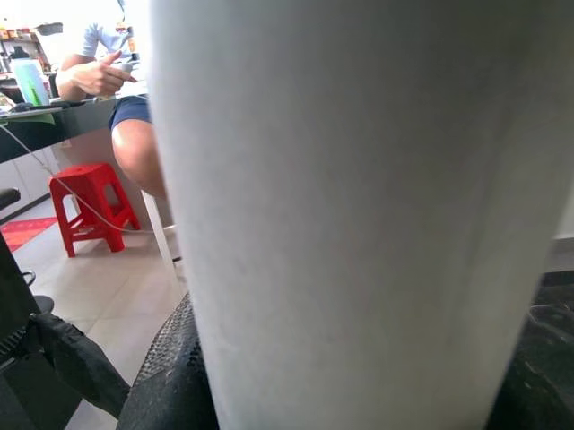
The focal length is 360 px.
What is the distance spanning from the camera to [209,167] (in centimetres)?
4.9

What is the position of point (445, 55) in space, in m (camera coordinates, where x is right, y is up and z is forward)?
(0.018, 0.018, 0.040)

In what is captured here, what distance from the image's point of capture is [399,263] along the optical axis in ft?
0.164

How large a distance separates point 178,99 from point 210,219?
0.017 meters

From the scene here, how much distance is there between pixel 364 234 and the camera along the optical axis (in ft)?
0.159

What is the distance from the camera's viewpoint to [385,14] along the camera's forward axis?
0.127 feet

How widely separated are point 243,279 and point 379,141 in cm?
2.8

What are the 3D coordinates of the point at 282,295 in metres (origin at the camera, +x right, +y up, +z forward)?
(-0.001, -0.012, 0.053)

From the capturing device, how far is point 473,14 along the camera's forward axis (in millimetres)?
39

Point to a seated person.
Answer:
(123, 102)

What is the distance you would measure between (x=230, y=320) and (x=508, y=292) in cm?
4.4

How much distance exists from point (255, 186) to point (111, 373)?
18.6cm

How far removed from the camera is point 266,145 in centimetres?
4.6

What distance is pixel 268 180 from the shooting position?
0.155ft

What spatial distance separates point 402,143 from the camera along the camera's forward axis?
0.044m
